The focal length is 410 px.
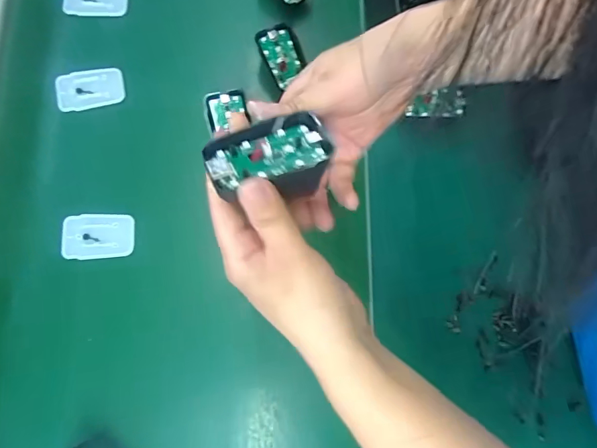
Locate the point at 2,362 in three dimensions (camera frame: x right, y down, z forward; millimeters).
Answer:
(-315, 147, 441)

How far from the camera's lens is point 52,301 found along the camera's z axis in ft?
1.562

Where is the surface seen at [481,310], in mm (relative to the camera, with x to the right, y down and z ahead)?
(187, 88, 421)

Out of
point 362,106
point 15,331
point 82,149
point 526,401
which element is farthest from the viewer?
point 82,149

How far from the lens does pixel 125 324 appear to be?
1.603ft

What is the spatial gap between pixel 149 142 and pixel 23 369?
1.240 feet

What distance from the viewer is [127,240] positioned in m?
0.418

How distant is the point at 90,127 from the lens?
61.8 centimetres

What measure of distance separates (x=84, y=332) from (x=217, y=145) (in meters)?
0.354

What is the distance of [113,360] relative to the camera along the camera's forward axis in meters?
0.468

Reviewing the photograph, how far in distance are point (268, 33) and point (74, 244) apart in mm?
295

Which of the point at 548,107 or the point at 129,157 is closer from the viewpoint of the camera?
the point at 548,107

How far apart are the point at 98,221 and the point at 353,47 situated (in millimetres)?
305

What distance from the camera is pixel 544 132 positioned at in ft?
1.426

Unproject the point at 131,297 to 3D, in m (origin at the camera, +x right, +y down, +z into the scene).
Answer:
(-0.202, 0.089, 0.502)

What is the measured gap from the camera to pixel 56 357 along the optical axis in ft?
1.506

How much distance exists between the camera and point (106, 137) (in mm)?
639

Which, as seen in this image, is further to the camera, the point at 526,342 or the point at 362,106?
the point at 526,342

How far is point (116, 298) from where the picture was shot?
0.497m

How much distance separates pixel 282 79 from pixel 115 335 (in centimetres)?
34.9

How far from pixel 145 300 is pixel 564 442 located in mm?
471

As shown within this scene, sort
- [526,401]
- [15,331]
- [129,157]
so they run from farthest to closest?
1. [129,157]
2. [15,331]
3. [526,401]

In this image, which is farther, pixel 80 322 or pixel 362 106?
pixel 80 322
